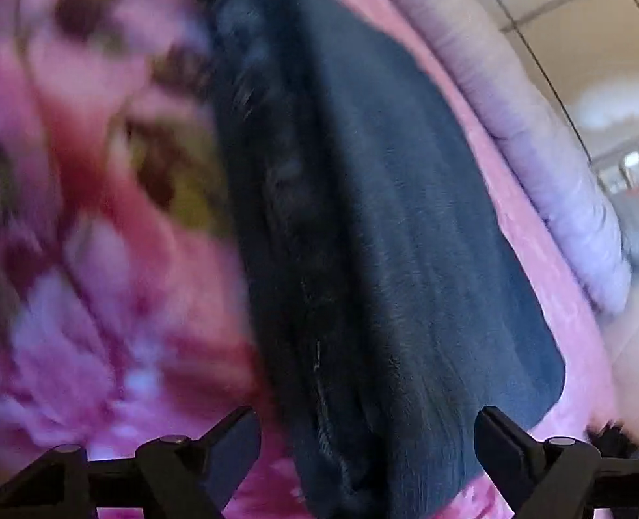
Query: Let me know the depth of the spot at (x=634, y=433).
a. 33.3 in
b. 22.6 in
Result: a. 33.3 in
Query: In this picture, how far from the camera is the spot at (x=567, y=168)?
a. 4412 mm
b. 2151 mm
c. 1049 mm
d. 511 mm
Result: c. 1049 mm
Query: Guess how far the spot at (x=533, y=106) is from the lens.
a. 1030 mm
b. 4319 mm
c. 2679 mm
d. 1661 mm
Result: a. 1030 mm
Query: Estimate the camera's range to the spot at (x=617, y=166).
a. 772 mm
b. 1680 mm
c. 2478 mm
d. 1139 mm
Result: b. 1680 mm
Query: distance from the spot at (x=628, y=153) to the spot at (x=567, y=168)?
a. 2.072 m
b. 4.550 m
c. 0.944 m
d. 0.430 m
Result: c. 0.944 m
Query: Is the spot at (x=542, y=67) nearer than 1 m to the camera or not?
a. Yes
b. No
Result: b. No
